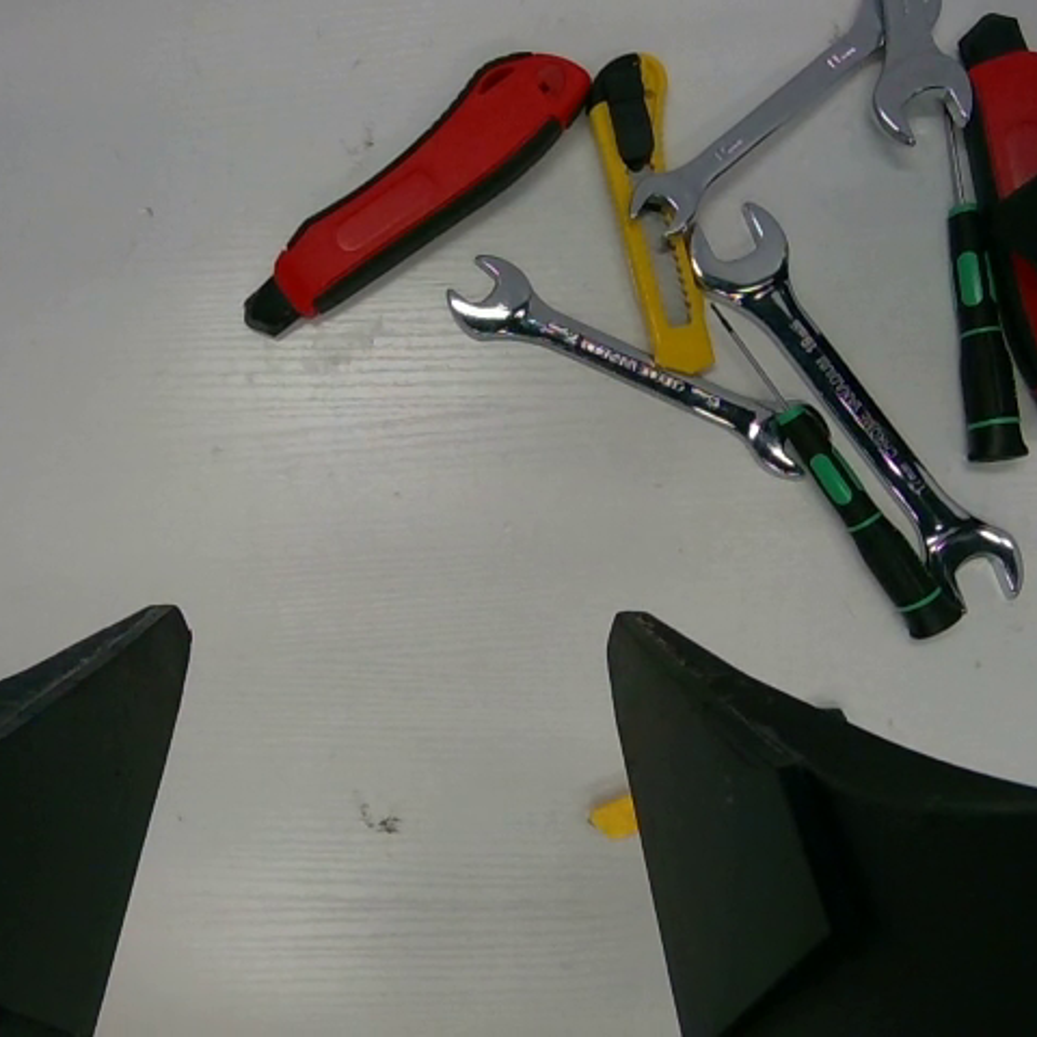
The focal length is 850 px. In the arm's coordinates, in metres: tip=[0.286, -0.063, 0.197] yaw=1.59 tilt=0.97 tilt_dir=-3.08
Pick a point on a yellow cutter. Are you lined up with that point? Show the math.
Yellow cutter: at (651, 217)
Going straight down, the gripper lands at: (439, 614)
Gap right in the picture ~ 0.083 m
Gap up in the picture ~ 0.153 m
Picture right, in the arm's axes = (cos(yaw), sin(yaw)) = (cos(1.59), sin(1.59)) = (-0.019, 1.000)
Picture up, in the arm's axes = (-sin(yaw), cos(yaw)) = (-1.000, -0.019)
Move = gap right * picture right + gap up * picture up = 0.083 * (-0.019, 1.000) + 0.153 * (-1.000, -0.019) = (-0.155, 0.080) m
Target = tip + move = (0.286, -0.063) + (-0.155, 0.080) = (0.131, 0.017) m
Distance to move = sqrt((-0.155)**2 + 0.080**2) = 0.174 m
Lined up (within 0.02 m)? 0.174 >= 0.02, so no
